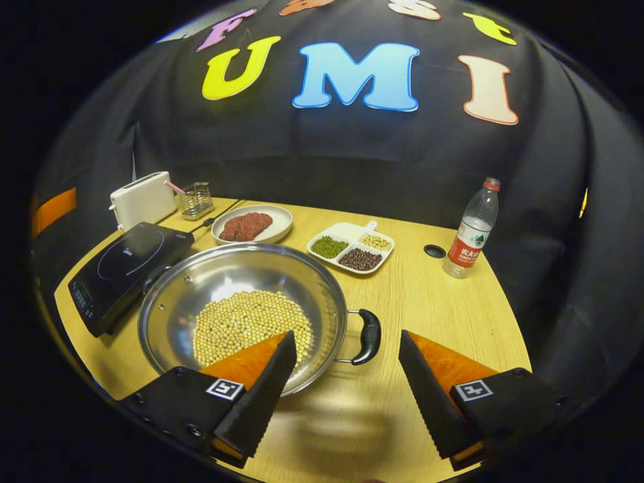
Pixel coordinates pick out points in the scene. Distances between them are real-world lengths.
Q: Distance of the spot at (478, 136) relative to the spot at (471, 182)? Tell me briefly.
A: About 15.9 cm, straight-line.
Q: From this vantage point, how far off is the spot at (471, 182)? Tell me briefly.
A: It's about 48.1 cm away.
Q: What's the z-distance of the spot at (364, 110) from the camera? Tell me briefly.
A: Maybe 47.4 cm.
